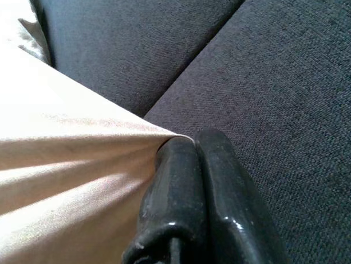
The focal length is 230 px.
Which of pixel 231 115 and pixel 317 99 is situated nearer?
pixel 317 99

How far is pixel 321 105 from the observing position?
11.0 cm

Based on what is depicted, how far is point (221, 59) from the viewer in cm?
15.7

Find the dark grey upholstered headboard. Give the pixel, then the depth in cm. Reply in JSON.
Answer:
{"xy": [267, 67], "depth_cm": 13.2}

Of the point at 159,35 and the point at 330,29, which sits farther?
the point at 159,35

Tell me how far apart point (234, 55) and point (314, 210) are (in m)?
0.100

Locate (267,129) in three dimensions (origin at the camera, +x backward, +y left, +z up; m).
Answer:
(-0.121, -0.048, 0.001)

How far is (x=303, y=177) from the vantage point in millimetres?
105

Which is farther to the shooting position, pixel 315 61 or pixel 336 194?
pixel 315 61

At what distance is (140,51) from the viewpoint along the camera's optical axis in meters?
0.216

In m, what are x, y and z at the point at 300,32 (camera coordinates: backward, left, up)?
(-0.126, -0.069, 0.055)

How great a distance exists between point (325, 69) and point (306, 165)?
0.049 meters

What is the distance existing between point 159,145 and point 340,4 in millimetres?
119

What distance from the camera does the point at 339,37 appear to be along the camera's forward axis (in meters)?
0.114

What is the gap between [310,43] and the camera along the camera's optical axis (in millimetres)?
121

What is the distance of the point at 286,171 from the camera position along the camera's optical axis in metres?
0.110

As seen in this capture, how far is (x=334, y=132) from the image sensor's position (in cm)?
10.3
